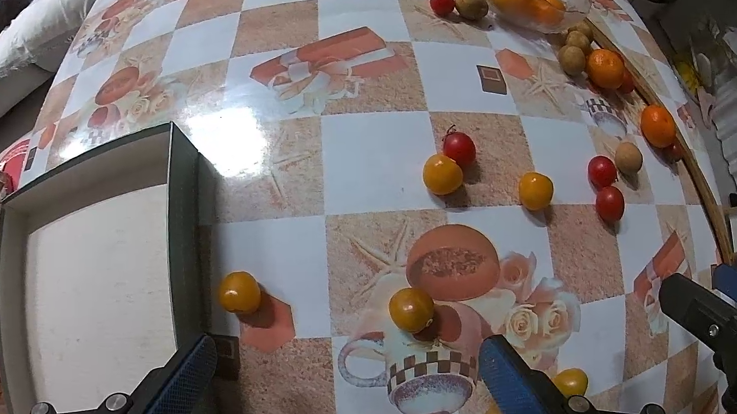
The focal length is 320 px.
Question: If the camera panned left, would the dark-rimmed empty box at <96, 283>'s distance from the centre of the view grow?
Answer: no

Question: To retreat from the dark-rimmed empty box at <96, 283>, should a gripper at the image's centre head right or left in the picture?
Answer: right

